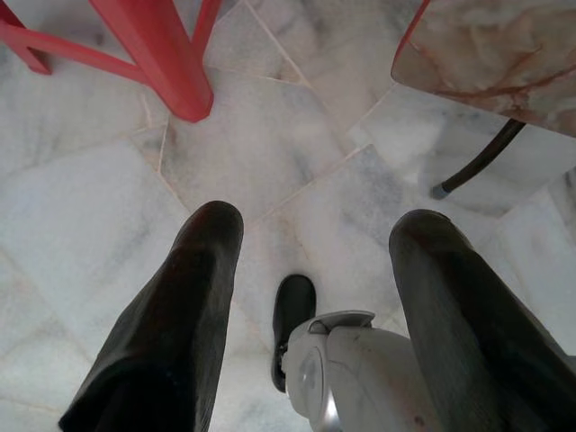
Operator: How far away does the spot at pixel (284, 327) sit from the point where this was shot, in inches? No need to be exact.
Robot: 24
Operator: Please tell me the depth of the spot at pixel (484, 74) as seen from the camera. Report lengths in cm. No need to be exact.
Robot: 36
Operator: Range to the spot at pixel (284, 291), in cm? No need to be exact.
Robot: 63
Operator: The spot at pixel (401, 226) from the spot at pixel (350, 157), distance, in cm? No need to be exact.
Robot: 58
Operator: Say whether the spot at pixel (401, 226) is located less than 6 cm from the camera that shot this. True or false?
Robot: false
